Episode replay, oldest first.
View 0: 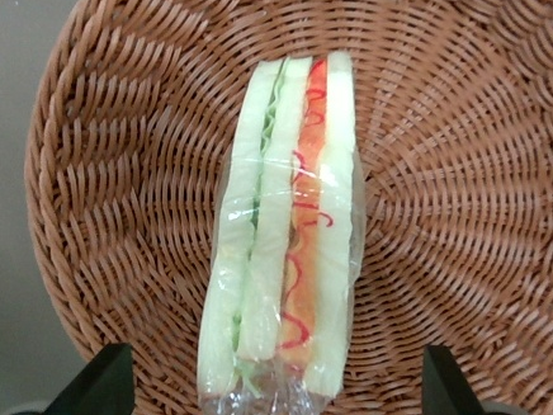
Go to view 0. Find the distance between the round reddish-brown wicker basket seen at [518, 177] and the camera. 24.1 centimetres
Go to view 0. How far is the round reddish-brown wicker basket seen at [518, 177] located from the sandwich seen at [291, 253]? 14.1 centimetres
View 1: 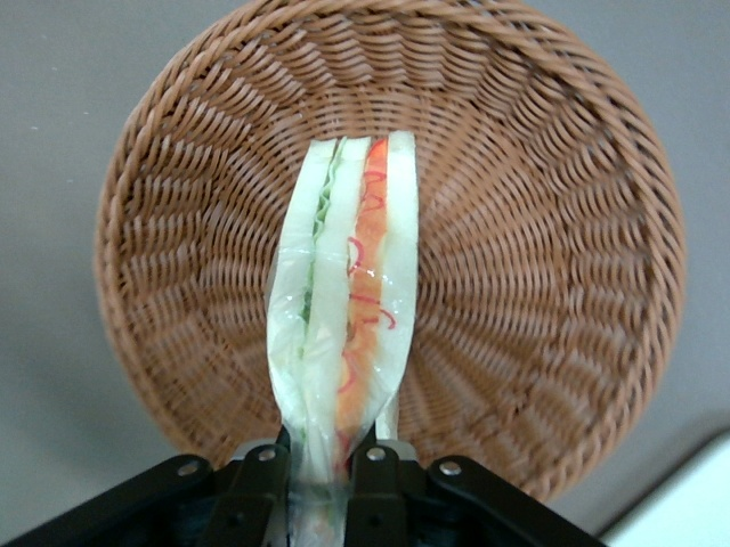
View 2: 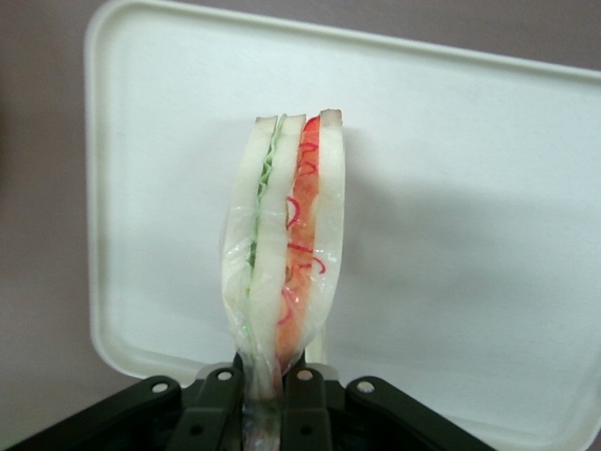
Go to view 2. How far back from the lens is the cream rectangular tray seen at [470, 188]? 22.7 centimetres
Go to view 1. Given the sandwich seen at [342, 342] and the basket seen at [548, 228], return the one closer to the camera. The sandwich
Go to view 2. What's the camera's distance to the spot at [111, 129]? 24.1 centimetres
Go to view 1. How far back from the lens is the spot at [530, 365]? 26.2 centimetres
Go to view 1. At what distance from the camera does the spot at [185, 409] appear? 25.9 centimetres
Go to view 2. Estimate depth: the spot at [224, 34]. 21.7 centimetres
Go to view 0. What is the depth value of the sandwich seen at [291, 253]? 17.1 centimetres
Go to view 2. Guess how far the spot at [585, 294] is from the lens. 23.9 centimetres
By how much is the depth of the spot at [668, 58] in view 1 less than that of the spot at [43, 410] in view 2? 9.5 centimetres
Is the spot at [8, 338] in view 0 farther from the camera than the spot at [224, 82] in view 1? Yes
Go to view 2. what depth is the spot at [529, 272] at 23.9 centimetres
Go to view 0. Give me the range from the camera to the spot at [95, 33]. 21.4 centimetres
